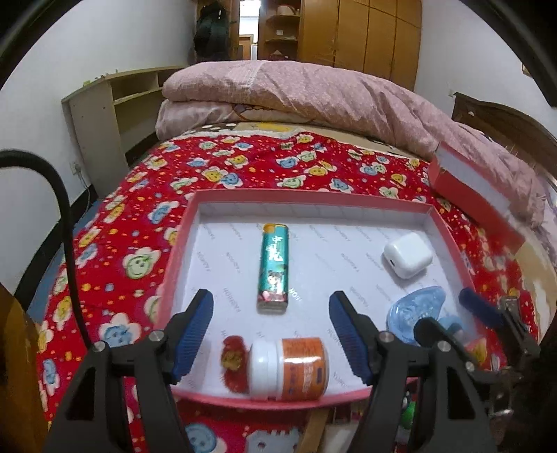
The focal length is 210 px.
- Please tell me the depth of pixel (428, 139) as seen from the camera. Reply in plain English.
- Pixel (428, 139) lies at roughly 48.9 centimetres from the camera.
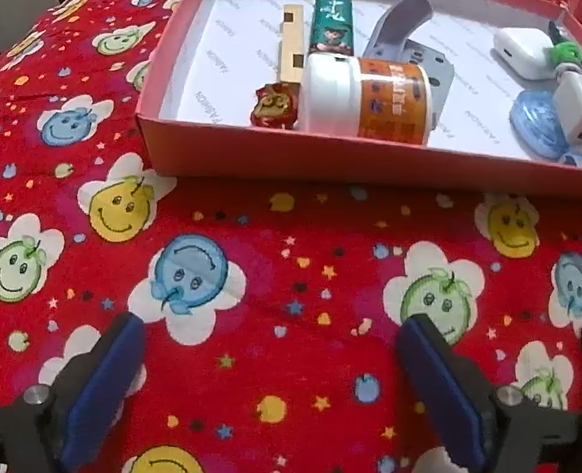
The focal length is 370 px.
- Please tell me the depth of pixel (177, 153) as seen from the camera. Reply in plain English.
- Pixel (177, 153) lies at roughly 12.6 centimetres from the camera.
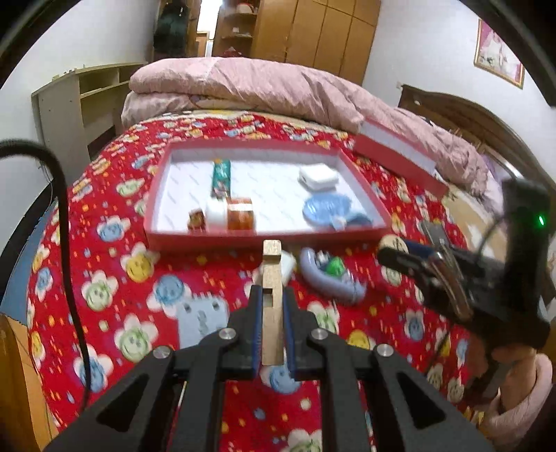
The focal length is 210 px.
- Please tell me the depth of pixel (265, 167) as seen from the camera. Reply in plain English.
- Pixel (265, 167) lies at roughly 30.7 centimetres from the camera.
